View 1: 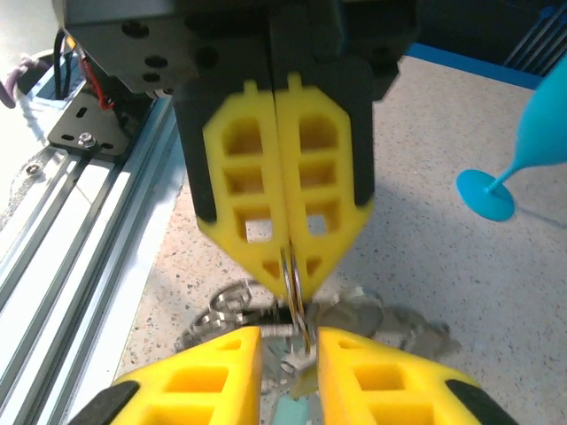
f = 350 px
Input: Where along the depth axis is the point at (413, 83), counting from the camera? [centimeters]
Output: 51.5
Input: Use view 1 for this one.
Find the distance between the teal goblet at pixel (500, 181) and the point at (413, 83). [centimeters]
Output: 21.2
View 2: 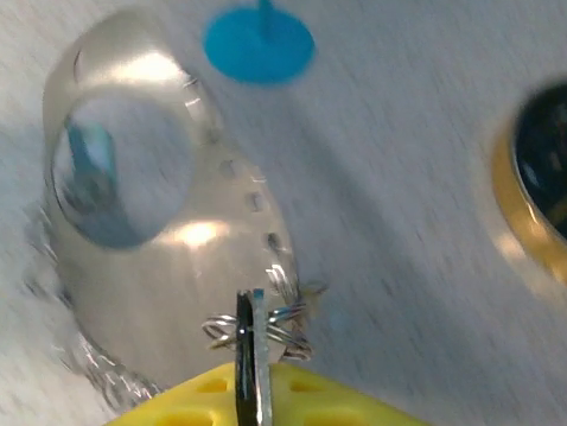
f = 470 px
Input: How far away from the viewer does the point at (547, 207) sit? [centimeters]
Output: 25.1
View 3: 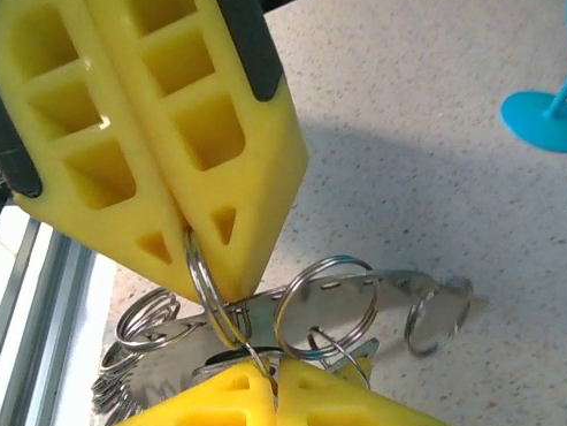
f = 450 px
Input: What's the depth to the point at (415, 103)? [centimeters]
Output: 39.0
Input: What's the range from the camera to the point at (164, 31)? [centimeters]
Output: 7.3
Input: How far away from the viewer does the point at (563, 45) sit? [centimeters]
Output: 45.3
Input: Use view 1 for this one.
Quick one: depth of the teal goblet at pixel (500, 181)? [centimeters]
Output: 38.5
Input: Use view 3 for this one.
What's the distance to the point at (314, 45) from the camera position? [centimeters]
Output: 43.8
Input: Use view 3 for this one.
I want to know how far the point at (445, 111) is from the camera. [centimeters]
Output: 38.5
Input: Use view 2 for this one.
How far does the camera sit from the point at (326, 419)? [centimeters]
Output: 7.1
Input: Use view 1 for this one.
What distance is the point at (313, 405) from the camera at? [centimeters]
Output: 24.2
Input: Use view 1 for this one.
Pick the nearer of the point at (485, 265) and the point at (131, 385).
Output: point at (131, 385)
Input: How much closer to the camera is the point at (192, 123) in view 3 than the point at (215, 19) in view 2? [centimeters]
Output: 23.9
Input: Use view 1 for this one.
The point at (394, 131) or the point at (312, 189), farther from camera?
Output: point at (394, 131)
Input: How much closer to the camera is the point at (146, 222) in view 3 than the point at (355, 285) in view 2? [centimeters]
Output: 16.1
